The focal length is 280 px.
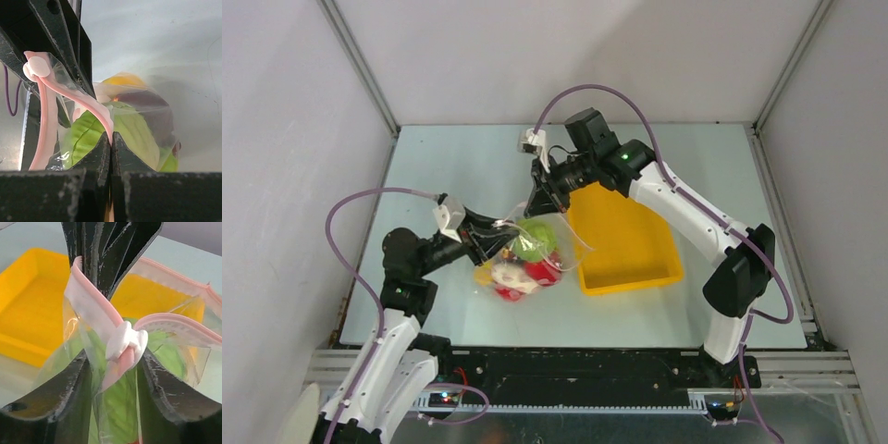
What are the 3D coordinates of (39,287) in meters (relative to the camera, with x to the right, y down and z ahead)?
(-0.149, -0.096, 0.597)

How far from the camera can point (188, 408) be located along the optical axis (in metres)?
0.073

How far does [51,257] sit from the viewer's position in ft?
1.924

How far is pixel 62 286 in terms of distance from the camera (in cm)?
60.4

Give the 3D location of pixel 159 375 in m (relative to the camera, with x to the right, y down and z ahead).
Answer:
(0.018, 0.015, 0.104)

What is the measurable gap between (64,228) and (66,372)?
85 mm

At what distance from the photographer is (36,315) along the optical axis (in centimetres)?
54.1

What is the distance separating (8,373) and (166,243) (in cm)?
55.3

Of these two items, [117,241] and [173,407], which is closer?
[173,407]

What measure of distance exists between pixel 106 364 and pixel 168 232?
0.822m

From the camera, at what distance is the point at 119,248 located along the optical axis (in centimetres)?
17.0

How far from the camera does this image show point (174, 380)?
0.324 ft

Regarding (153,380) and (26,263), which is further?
(26,263)

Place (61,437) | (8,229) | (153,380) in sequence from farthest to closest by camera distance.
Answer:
1. (8,229)
2. (153,380)
3. (61,437)

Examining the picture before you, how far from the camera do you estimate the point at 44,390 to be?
91 mm

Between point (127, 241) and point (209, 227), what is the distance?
0.718 meters

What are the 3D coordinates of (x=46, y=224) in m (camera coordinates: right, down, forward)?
(-0.185, -0.313, 0.801)

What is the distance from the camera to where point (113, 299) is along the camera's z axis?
58.2 cm

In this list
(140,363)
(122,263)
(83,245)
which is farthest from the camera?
(122,263)

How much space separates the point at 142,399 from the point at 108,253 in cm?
8.9

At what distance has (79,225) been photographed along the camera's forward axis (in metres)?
0.147

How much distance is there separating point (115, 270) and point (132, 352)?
7.0 centimetres

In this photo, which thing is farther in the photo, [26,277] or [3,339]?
[26,277]
